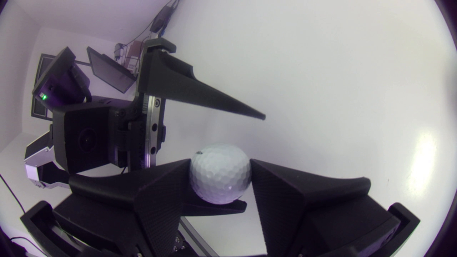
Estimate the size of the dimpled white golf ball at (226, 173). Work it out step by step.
Actual span ≈ 4.6 cm
Edge pixels: (190, 173), (251, 173)
Apparent span = 251 − 190 = 61 px
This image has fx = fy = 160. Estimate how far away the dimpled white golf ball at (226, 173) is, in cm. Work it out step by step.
Depth = focal length × actual span ÷ apparent span = 160 × 4.6 ÷ 61 = 12.1 cm
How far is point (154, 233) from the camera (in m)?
0.06
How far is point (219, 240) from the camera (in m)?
0.26
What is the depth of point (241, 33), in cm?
31.1
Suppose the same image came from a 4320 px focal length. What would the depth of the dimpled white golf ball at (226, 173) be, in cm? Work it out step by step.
Depth = focal length × actual span ÷ apparent span = 4320 × 4.6 ÷ 61 = 325.8 cm
